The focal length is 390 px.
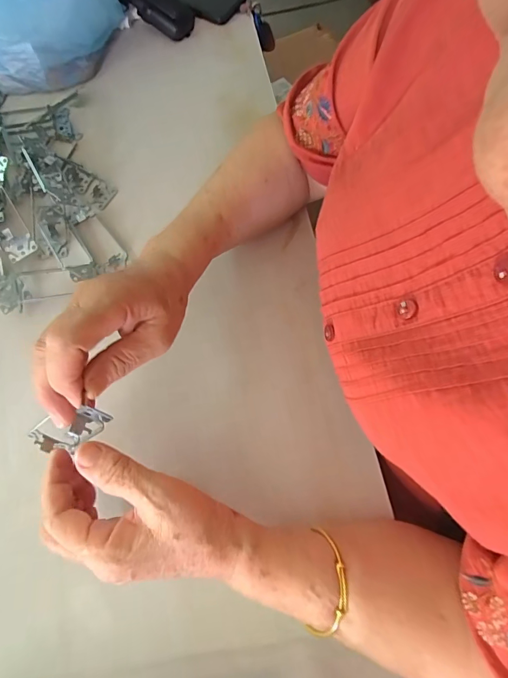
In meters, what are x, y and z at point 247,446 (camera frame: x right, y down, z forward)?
(-0.009, 0.100, 0.384)

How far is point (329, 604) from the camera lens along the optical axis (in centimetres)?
27.9

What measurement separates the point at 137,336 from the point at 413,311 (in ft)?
0.592

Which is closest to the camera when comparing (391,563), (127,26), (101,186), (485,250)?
(485,250)

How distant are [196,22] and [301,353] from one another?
1.620ft

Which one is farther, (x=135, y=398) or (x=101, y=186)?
(x=101, y=186)

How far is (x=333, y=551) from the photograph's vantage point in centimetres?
30.2

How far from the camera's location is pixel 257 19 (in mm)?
552

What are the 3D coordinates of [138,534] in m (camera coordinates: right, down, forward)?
(-0.075, 0.122, 0.250)

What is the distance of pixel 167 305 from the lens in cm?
28.4

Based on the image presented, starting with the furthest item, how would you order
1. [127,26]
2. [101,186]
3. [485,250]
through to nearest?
[127,26] > [101,186] > [485,250]

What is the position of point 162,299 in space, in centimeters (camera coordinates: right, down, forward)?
(-6.9, -3.0, 28.0)

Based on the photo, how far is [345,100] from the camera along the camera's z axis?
1.020 ft

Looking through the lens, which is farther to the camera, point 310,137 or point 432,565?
point 310,137

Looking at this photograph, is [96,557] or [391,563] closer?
[96,557]

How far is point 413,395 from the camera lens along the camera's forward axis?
238mm

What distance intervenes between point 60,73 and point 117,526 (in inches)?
20.93

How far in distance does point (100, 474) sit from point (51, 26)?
1.716 ft

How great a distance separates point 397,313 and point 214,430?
0.204 m

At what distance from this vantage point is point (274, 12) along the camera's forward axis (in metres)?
1.542

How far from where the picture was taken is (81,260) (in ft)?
1.312

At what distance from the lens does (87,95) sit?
477mm

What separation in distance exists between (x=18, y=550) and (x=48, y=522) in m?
0.113
